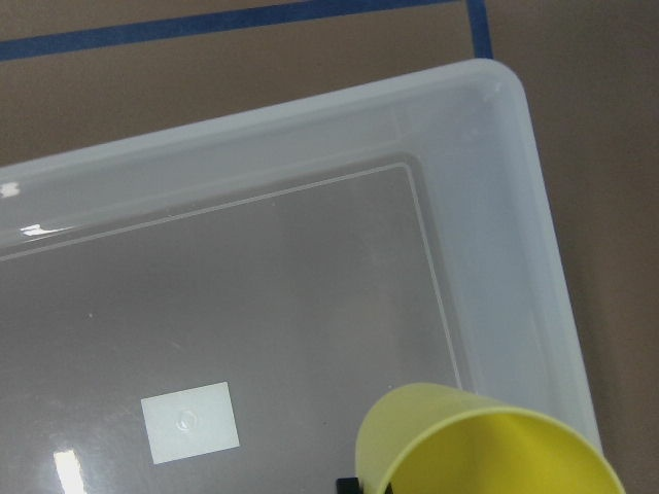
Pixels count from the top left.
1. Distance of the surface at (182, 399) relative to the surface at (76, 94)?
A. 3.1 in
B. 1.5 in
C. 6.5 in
C.
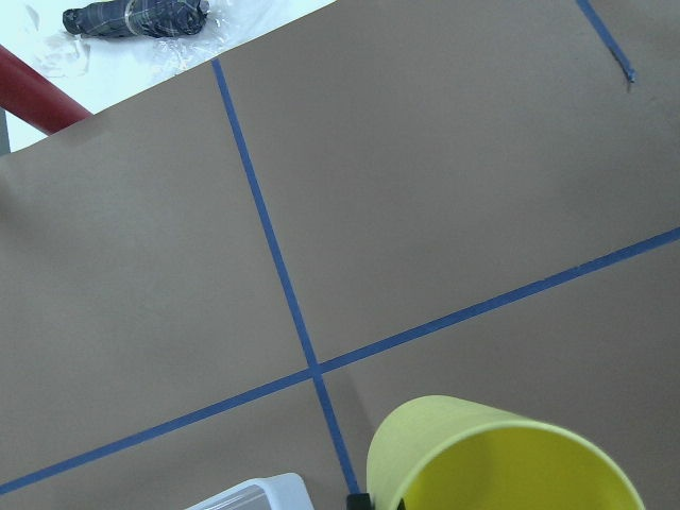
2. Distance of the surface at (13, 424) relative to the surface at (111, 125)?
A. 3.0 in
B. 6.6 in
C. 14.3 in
C.
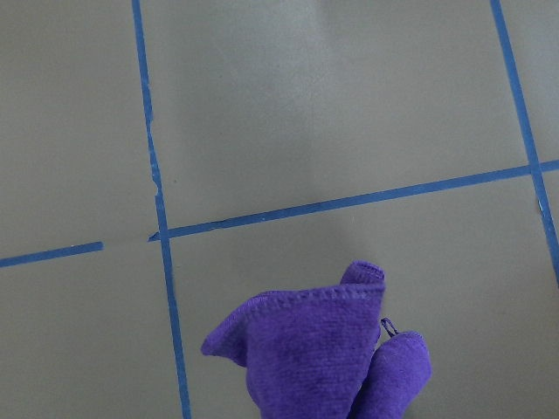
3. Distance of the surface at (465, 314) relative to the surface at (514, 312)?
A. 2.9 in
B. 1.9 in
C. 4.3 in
B.
